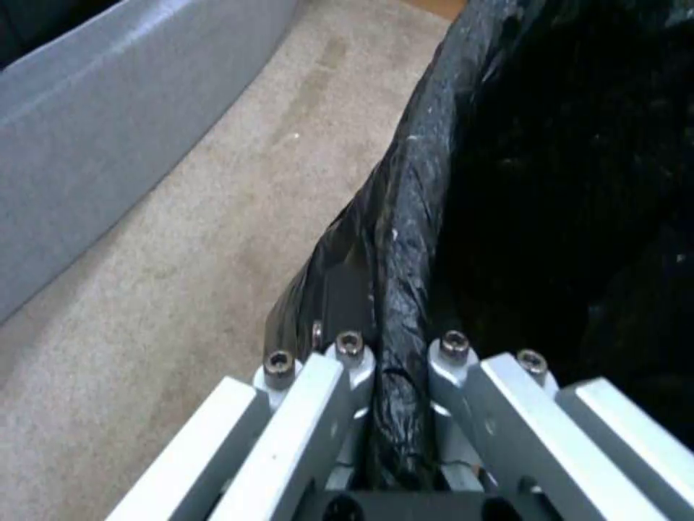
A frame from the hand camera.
Depth to pixel (629, 336), please. (Unit: centimetres) Reply in plain English.
It's about 20.7 centimeters away.
what depth is pixel (296, 141) at
(Unit: centimetres) Reply in plain English.
It's 61.1 centimeters away.
Quick one: how much further out is pixel (61, 216) than pixel (74, 495)? (Unit: centimetres) Reply in plain English.
Something like 6.5 centimeters.
I'd like the distance from the camera to pixel (270, 149). (Unit: centimetres) Reply in plain English.
Roughly 59.5 centimeters.
how far pixel (163, 420) from pixel (296, 141)
(Unit: centimetres) Reply in plain English.
Around 37.9 centimeters, point to point.
Which one is more distant from the lens: pixel (163, 420) or pixel (636, 309)? Reply in plain English.
Pixel (163, 420) is more distant.
